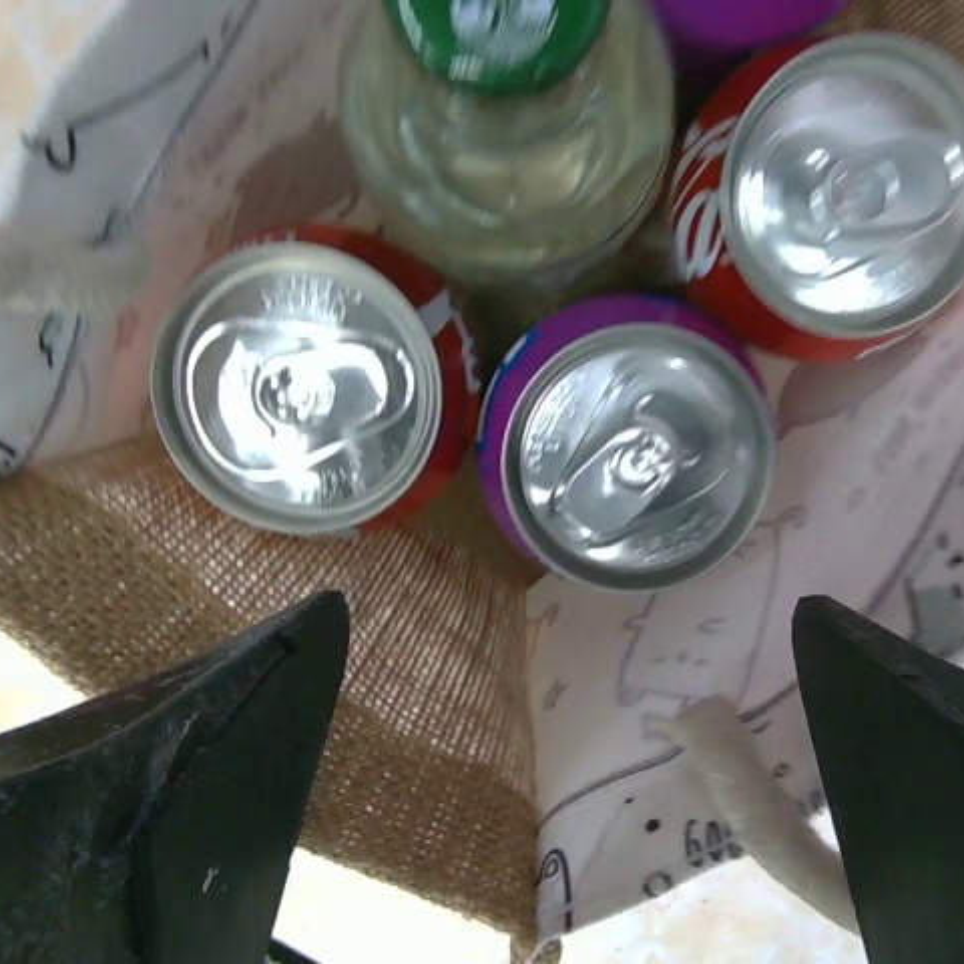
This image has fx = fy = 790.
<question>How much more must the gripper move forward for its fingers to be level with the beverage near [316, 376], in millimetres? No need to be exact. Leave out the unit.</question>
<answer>29</answer>
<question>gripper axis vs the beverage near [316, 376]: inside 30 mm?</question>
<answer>nope</answer>
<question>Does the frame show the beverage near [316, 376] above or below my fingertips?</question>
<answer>above</answer>
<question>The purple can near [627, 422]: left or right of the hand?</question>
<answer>right</answer>
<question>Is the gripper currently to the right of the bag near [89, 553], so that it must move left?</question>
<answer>yep</answer>
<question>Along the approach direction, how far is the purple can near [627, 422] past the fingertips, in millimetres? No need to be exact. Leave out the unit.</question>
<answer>30</answer>
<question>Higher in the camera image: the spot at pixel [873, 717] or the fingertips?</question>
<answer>the fingertips</answer>
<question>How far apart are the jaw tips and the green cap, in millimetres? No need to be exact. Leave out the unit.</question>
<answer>93</answer>
